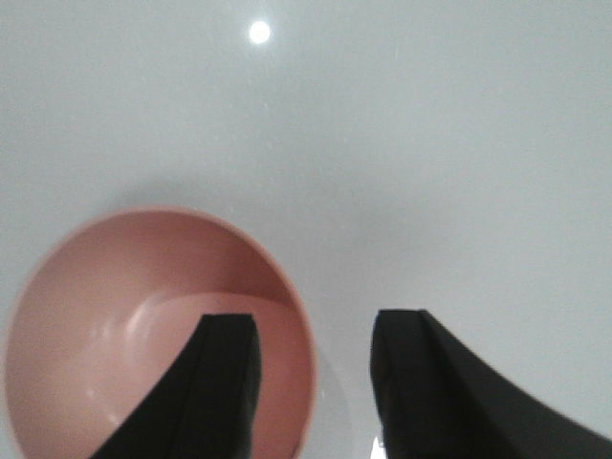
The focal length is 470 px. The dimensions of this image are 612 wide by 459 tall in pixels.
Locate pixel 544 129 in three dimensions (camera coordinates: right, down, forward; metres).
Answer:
(0.132, -0.049, 0.259)

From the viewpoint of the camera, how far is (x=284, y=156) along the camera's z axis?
268 millimetres

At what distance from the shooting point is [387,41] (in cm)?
27.3

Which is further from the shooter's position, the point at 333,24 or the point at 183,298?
the point at 333,24

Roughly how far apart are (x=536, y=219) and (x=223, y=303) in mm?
171

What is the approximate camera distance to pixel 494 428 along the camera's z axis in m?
0.072

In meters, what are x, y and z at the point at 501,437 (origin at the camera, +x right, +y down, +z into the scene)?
(0.029, 0.032, 0.069)

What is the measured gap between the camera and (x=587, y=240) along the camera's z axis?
0.249 meters

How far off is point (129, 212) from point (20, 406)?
0.312 feet

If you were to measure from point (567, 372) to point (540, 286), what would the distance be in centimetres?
4.4

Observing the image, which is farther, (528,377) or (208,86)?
(208,86)

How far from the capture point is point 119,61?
0.930 feet

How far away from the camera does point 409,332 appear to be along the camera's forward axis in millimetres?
103

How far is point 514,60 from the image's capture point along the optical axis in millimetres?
266

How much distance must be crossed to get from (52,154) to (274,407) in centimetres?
19.3

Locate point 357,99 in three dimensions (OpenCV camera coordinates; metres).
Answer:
(0.031, -0.068, 0.269)

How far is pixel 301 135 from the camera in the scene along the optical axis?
10.58 inches

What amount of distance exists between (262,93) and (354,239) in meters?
0.100

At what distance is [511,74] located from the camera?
26.5cm

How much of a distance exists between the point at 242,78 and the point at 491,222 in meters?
0.162

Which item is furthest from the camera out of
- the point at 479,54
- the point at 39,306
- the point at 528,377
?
the point at 479,54

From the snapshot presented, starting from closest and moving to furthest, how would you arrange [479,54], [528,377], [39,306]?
[39,306] → [528,377] → [479,54]
